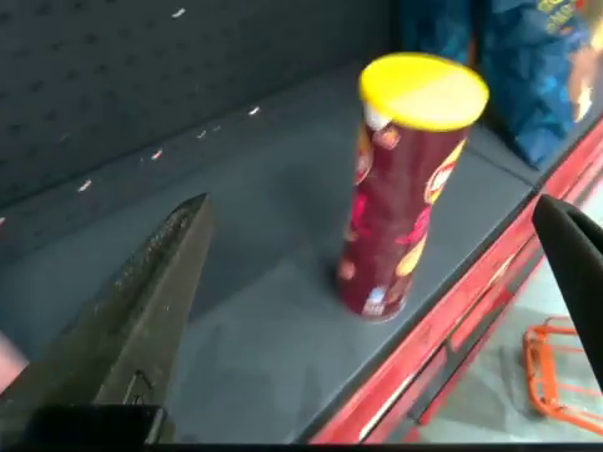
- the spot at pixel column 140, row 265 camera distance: 9.5 centimetres
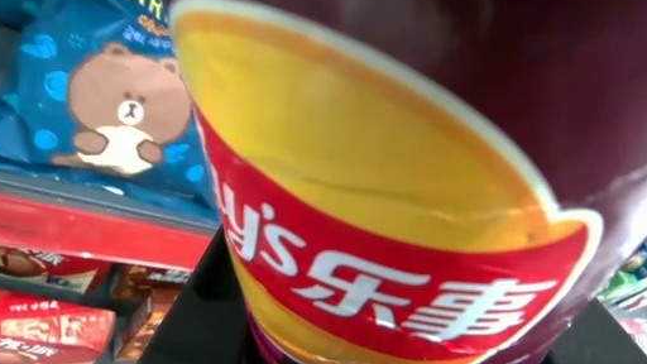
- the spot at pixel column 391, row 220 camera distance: 4.6 centimetres
